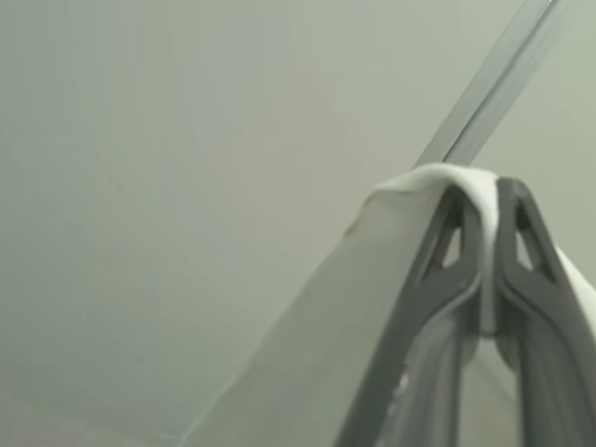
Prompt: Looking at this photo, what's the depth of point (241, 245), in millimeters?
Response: ~736mm.

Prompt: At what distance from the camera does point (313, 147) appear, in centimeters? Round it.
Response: ~68cm.

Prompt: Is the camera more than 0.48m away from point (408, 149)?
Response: Yes.

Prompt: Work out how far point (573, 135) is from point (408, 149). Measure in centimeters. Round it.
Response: ~21cm.

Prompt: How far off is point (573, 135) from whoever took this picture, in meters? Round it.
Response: ~0.65m.

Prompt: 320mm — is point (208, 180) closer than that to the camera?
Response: No.

